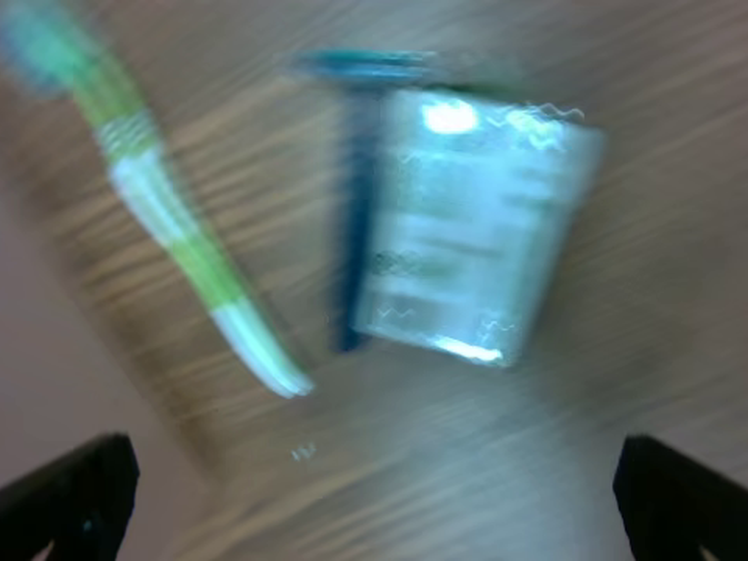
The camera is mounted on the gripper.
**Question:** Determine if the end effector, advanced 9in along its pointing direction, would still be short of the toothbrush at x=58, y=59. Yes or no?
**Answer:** No

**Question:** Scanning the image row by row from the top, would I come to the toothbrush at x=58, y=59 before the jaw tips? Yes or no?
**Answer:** Yes

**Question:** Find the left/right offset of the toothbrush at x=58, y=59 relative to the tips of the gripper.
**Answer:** Left: 0.124m

